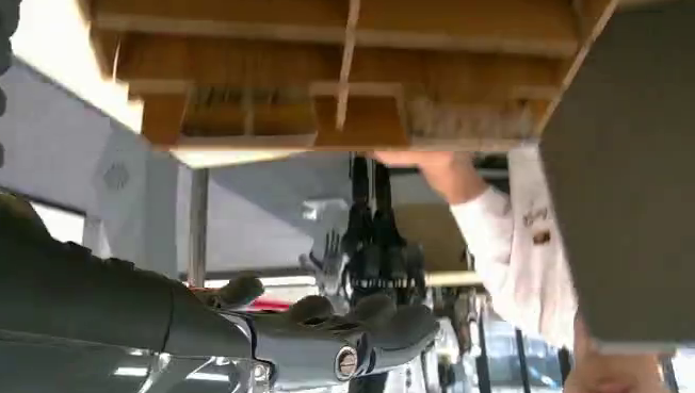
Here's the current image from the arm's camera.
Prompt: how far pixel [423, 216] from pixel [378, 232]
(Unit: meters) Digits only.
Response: 0.95

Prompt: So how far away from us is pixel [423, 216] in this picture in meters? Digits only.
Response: 3.12

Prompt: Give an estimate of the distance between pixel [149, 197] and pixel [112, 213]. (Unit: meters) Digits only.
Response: 0.12

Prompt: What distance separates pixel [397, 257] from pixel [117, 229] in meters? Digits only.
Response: 1.31

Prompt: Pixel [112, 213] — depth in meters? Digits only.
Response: 1.36

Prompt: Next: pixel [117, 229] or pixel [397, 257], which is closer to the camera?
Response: pixel [117, 229]

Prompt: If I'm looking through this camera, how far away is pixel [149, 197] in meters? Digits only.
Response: 1.38

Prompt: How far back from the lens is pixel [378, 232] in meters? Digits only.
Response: 2.24

